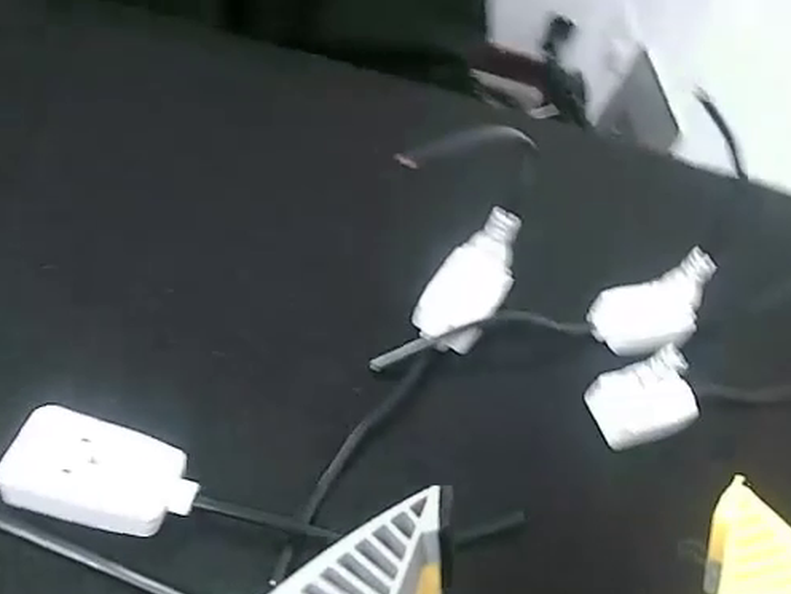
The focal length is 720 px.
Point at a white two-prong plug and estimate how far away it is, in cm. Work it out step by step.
Pixel: (82, 470)
Edge pixels: (82, 524), (114, 425)
Apparent span = √((114 − 82)² + (524 − 425)²) = 104 px
True span ≈ 3.3 cm
Distance = focal length × true span ÷ apparent span = 720 × 3.3 ÷ 104 = 22.8 cm
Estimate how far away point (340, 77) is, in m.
0.424
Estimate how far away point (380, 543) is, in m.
0.109
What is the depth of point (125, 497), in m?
0.239
